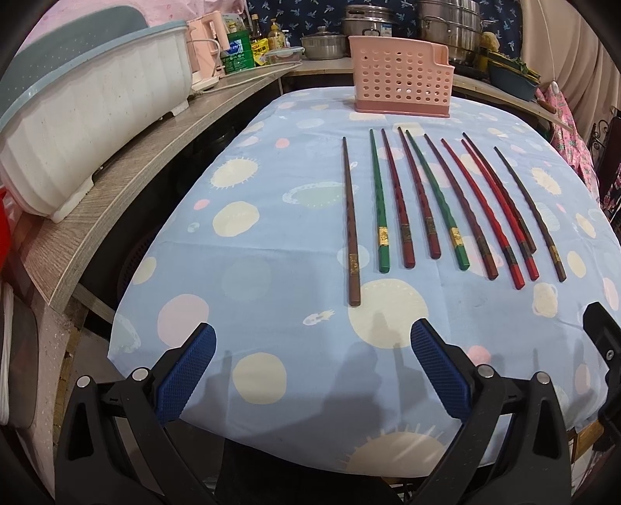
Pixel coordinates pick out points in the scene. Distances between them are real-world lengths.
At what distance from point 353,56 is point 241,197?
0.308 m

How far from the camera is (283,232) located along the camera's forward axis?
0.205 metres

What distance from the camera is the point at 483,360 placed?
114mm

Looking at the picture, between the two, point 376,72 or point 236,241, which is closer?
point 236,241

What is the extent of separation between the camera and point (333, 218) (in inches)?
8.17

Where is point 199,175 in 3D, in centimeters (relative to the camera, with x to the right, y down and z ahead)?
(-29.6, -20.4, 56.0)

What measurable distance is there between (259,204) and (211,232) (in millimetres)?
55

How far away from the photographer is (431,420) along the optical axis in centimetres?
9.9

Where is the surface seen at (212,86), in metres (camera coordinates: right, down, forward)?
(-0.254, -0.425, 0.467)

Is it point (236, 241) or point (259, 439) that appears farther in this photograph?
point (236, 241)

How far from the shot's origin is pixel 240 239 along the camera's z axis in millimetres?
206

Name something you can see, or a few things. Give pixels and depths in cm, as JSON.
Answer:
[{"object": "pink basket", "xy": [401, 76], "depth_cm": 30.2}, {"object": "brown chopstick", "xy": [351, 229], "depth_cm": 19.7}, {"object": "chopsticks", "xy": [427, 205], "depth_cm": 20.1}]

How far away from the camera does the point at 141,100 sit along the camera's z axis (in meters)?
0.234

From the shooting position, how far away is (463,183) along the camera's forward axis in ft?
0.724

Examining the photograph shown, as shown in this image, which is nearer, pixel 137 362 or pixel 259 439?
pixel 259 439

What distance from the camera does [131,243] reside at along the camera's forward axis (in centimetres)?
48.8

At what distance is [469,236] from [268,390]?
19.9 centimetres

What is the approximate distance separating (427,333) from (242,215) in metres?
0.192
